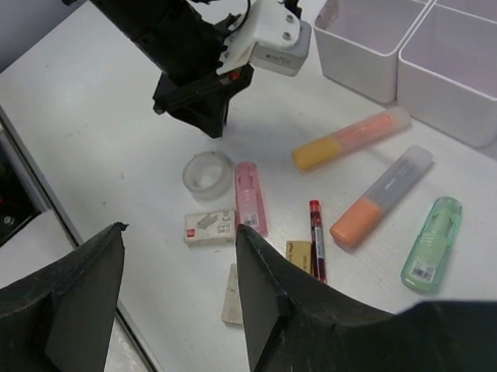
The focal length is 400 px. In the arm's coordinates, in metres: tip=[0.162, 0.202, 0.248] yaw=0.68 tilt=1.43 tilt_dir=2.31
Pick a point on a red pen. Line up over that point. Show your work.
Red pen: pixel (315, 206)
Where the gripper would land: (289, 341)
Offset right in the picture ≈ 0.038 m
Offset up in the picture ≈ 0.117 m
Picture right, in the arm's axes = (cos(yaw), sin(yaw)) = (cos(0.68), sin(0.68)) = (0.778, 0.629)
Picture up, in the arm's axes = (-sin(yaw), cos(yaw)) = (-0.629, 0.778)
Move = offset right * picture right + offset up * picture up = 0.038 * (0.778, 0.629) + 0.117 * (-0.629, 0.778) = (-0.044, 0.115) m
Goal = tip + move = (0.162, 0.202) + (-0.044, 0.115) = (0.118, 0.317) m
Length of the move = sqrt((-0.044)^2 + 0.115^2) = 0.123 m
Lined up to begin with (within 0.02 m)? 0.123 >= 0.02, so no
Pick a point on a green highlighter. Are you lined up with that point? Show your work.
Green highlighter: pixel (424, 269)
Where the gripper would land: (289, 341)
Offset right in the picture ≈ 0.113 m
Offset up in the picture ≈ 0.045 m
Picture right, in the arm's axes = (cos(yaw), sin(yaw)) = (cos(0.68), sin(0.68)) = (0.778, 0.629)
Picture up, in the arm's axes = (-sin(yaw), cos(yaw)) = (-0.629, 0.778)
Move = offset right * picture right + offset up * picture up = 0.113 * (0.778, 0.629) + 0.045 * (-0.629, 0.778) = (0.060, 0.106) m
Goal = tip + move = (0.162, 0.202) + (0.060, 0.106) = (0.222, 0.308) m
Length of the move = sqrt(0.060^2 + 0.106^2) = 0.122 m
Lined up (within 0.02 m)? 0.122 >= 0.02, so no
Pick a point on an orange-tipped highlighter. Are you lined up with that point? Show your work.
Orange-tipped highlighter: pixel (407, 170)
Where the gripper would land: (289, 341)
Offset right in the picture ≈ 0.123 m
Offset up in the picture ≈ 0.136 m
Picture right, in the arm's axes = (cos(yaw), sin(yaw)) = (cos(0.68), sin(0.68)) = (0.778, 0.629)
Picture up, in the arm's axes = (-sin(yaw), cos(yaw)) = (-0.629, 0.778)
Move = offset right * picture right + offset up * picture up = 0.123 * (0.778, 0.629) + 0.136 * (-0.629, 0.778) = (0.010, 0.183) m
Goal = tip + move = (0.162, 0.202) + (0.010, 0.183) = (0.172, 0.385) m
Length of the move = sqrt(0.010^2 + 0.183^2) = 0.183 m
Lined up (within 0.02 m)? 0.183 >= 0.02, so no
